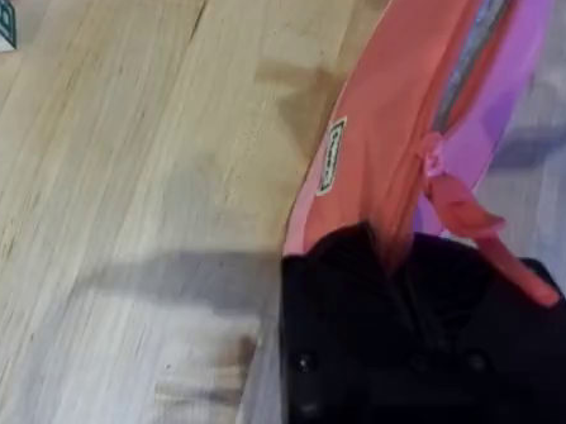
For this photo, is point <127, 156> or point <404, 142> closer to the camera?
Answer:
point <404, 142>
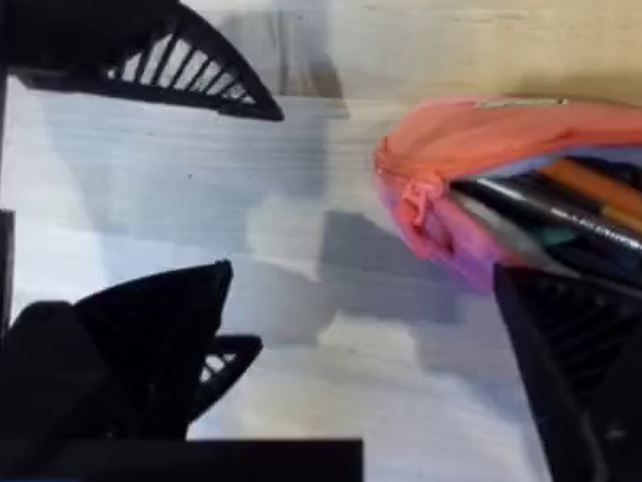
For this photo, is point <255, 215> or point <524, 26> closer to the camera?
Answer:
point <524, 26>
